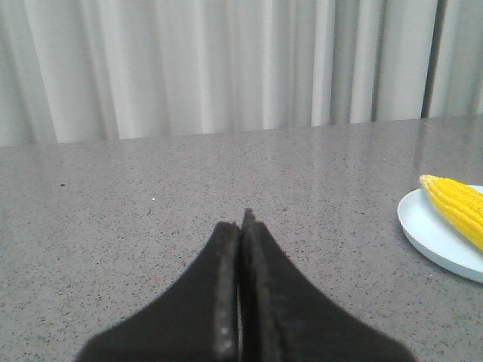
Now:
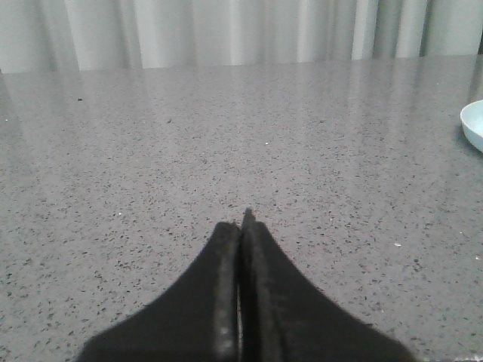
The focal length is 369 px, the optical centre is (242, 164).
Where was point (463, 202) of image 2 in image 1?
[397, 302]
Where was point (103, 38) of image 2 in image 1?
[80, 112]
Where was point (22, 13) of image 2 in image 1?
[1, 91]
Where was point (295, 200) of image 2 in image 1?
hidden
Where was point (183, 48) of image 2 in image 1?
[158, 118]
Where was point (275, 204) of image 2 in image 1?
hidden
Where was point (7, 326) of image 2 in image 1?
out of view
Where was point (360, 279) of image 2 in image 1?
out of view
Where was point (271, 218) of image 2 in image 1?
hidden
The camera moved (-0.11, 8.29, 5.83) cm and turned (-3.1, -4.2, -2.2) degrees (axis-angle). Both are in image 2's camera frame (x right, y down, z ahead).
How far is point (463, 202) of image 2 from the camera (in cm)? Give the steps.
In image 1: (397, 302)
Lens distortion: small
With the camera's turn undone = (397, 302) rotated by (3.1, 4.2, 2.2) degrees = (421, 290)
Parallax in y = 290 - 202 = 88 px
Pixels from centre = 290 - 164 = 126 px
Depth = (focal length * move down - pixels from centre * move ahead) / parallax = (369 * 8.29 - 126 * 5.83) / 88 = (3059.01 - 734.58) / 88 = 2324.43 / 88 = 26.4 cm
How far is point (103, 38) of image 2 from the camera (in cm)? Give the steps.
In image 1: (80, 112)
Lens distortion: small
With the camera's turn undone = (80, 112) rotated by (3.1, 4.2, 2.2) degrees = (112, 88)
Parallax in y = 88 - 38 = 50 px
Pixels from centre = 88 - 164 = -76 px
Depth = (focal length * move down - pixels from centre * move ahead) / parallax = (369 * 8.29 - (-76) * 5.83) / 50 = (3059.01 - (-443.08)) / 50 = 3502.09 / 50 = 70.0 cm
